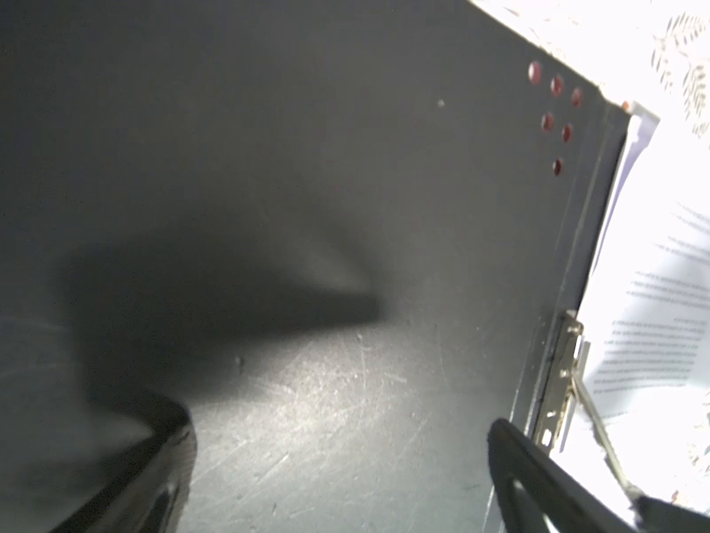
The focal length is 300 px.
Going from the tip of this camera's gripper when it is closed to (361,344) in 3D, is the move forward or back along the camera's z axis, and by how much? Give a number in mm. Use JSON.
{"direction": "forward", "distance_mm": 21}

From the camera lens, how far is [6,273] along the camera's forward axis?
6.6 cm

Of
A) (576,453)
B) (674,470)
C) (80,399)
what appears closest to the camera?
(80,399)

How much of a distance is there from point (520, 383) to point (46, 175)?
20.4 cm

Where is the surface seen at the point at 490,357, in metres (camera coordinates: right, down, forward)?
(0.066, 0.042, 0.149)

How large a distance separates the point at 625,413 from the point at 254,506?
268 millimetres

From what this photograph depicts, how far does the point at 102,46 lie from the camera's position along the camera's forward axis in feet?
0.225

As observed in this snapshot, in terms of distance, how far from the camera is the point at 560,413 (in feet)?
0.594

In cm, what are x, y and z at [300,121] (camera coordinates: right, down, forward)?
(-1.7, -4.2, 9.2)

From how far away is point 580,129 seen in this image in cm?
15.6

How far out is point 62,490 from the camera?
78 mm

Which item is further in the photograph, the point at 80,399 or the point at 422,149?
the point at 422,149

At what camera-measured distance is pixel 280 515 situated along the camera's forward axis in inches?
4.41

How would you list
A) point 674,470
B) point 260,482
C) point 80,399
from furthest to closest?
point 674,470 > point 260,482 > point 80,399

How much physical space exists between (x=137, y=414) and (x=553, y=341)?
195 millimetres

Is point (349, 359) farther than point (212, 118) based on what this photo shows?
Yes

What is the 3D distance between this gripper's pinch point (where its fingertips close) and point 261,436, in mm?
30

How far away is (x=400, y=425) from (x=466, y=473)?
0.193ft

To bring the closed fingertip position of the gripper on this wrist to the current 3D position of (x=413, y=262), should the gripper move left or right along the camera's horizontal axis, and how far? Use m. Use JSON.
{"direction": "right", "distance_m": 0.028}

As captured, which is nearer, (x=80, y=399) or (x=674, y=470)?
(x=80, y=399)

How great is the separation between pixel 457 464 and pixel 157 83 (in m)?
0.189

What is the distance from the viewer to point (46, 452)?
0.075m

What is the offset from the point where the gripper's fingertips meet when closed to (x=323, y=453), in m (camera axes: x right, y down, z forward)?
(-0.007, 0.017, 0.022)

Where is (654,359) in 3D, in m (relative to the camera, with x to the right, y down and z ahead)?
(0.224, 0.065, 0.235)

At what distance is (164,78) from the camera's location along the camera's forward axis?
7.5 cm

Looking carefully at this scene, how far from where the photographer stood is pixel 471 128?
12.4 centimetres

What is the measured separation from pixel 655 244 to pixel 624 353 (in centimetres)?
7.2
